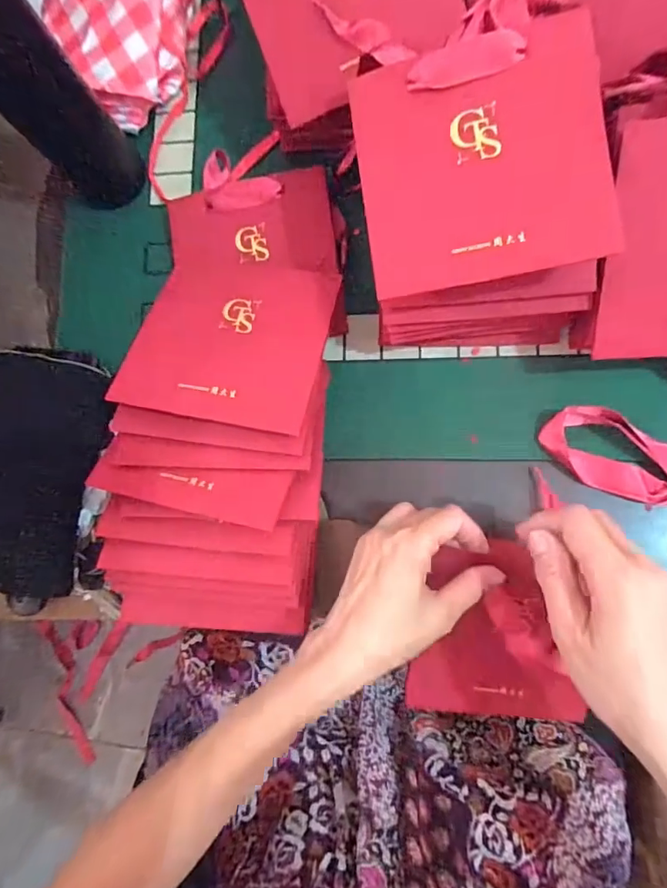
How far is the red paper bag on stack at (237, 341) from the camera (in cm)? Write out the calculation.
Edge pixels: (141, 325), (323, 358)
Actual size ≈ 13.8 cm
Apparent size = √((323 - 141)² + (358 - 325)²) = 185 px
Focal length ≈ 490 px
Depth = focal length · actual size / apparent size = 490 · 13.8 / 185 = 36.6 cm
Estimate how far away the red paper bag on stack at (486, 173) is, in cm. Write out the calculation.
Edge pixels: (360, 178), (606, 132)
Actual size ≈ 14.8 cm
Apparent size = √((606 - 360)² + (178 - 132)²) = 250 px
Depth = focal length · actual size / apparent size = 490 · 14.8 / 250 = 29.0 cm
